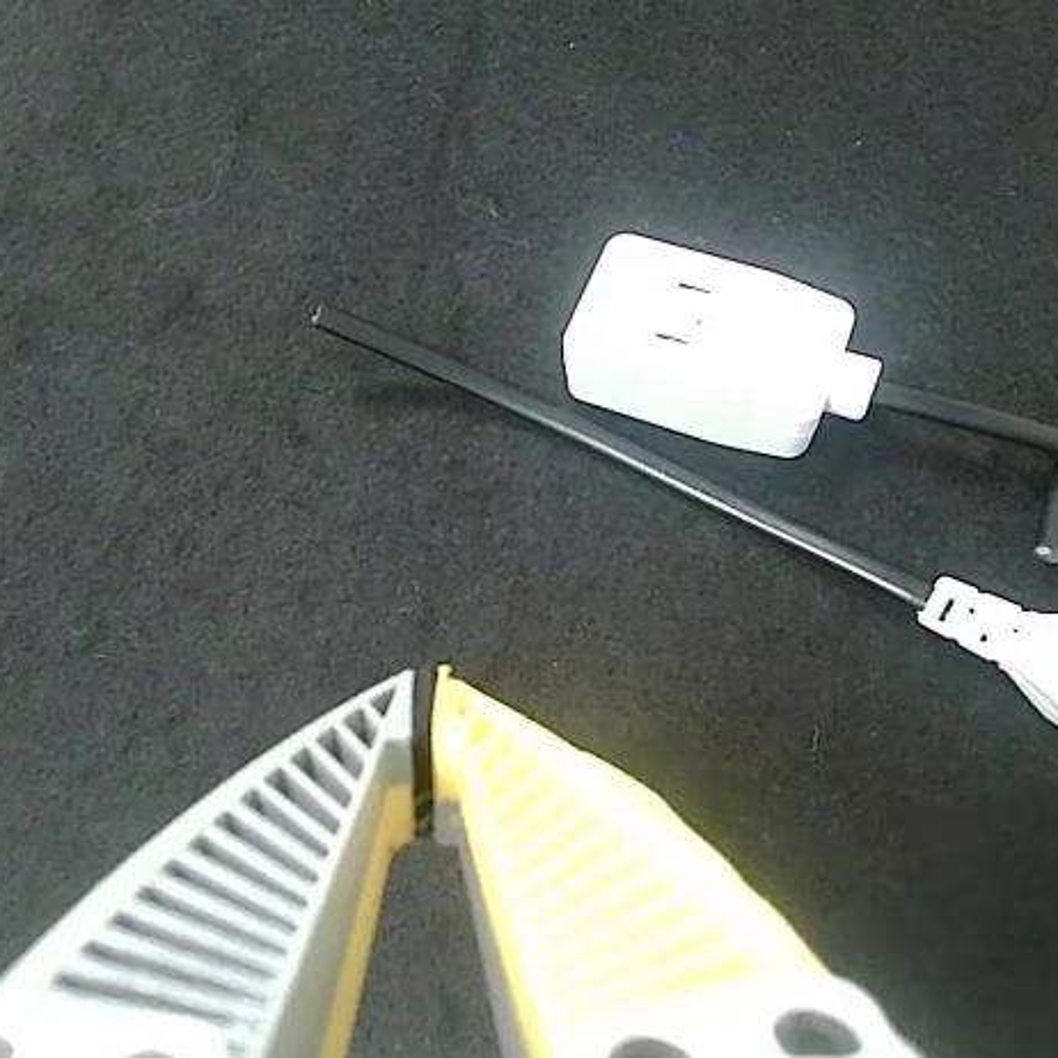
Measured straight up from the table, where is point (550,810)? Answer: 7.8 cm
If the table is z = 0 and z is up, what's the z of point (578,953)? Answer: 9.1 cm
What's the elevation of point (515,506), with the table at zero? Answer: 0.0 cm
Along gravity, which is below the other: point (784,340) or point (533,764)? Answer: point (784,340)
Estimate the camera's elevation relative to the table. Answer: 18.6 cm
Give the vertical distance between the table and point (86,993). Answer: 10.5 cm
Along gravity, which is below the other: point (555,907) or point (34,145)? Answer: point (34,145)
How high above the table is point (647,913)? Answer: 8.9 cm
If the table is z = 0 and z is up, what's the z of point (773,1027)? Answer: 10.1 cm
